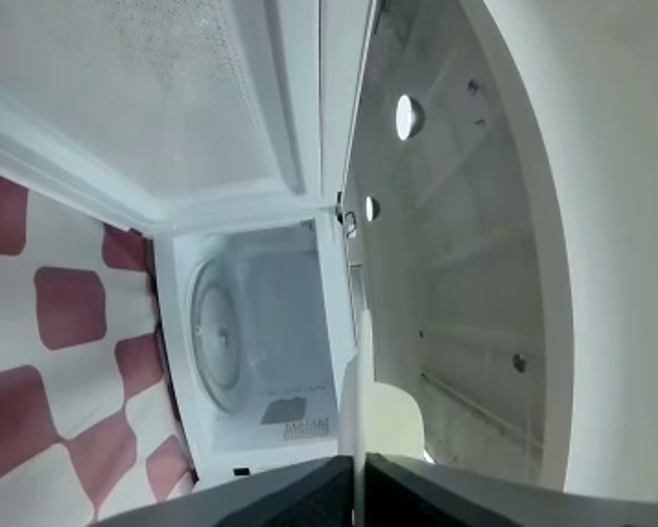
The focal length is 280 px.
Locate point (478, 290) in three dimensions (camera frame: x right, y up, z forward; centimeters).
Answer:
(215.8, -33.5, 372.1)

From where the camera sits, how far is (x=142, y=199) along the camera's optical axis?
9.84 inches

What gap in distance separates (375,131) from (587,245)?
5358mm

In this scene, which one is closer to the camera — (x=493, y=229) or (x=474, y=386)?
(x=493, y=229)

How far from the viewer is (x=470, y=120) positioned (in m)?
3.442

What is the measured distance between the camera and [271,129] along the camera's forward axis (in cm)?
19.4

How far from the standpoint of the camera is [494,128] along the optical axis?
298.5 cm

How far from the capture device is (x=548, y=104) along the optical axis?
4.139 feet

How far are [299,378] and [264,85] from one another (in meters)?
0.521

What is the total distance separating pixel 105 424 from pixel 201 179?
0.245 metres

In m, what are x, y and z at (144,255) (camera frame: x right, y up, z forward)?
(-0.234, 0.018, 0.328)

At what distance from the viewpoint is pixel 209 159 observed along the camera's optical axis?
0.718 ft

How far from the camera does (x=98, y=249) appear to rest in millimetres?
246

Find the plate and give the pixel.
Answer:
(354,409)

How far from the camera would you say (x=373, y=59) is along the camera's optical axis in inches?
204.83

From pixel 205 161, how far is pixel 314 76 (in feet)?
0.389

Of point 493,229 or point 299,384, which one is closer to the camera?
point 299,384

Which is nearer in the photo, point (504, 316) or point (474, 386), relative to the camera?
point (504, 316)
